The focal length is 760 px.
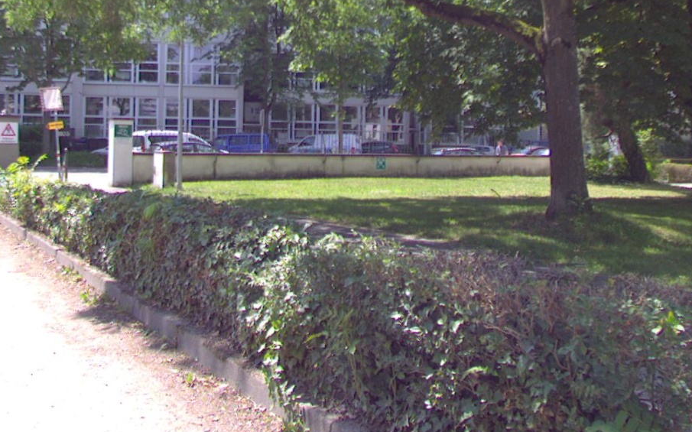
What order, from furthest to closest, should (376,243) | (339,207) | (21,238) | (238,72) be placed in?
1. (238,72)
2. (339,207)
3. (21,238)
4. (376,243)

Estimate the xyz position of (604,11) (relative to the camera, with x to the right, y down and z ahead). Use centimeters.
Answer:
(518, -401, 1528)

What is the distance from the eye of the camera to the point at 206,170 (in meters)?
22.2

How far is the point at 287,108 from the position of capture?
56355 mm

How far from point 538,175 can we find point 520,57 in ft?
54.1

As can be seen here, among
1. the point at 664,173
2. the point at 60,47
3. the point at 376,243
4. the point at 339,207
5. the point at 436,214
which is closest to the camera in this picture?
the point at 376,243

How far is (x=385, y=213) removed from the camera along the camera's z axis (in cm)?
1300

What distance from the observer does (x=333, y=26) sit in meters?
16.6

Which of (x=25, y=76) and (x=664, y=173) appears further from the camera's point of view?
(x=25, y=76)

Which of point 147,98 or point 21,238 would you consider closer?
point 21,238

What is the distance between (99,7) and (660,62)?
41.6 feet

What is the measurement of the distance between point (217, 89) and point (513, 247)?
45.2 m

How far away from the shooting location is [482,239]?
9.28 meters

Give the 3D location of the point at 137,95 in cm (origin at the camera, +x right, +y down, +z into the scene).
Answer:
(-1435, -796, 5110)

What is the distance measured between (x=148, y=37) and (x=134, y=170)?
6.38m

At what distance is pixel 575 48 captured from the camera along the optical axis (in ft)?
34.2

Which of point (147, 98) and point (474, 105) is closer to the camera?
point (474, 105)

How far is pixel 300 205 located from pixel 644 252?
7095mm

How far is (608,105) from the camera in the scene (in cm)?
1474

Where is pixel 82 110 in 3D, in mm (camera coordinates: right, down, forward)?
(-18021, -6962, 50804)

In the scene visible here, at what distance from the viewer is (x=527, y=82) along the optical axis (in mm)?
14591

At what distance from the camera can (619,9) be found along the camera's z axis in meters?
14.9

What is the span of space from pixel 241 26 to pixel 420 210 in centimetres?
592
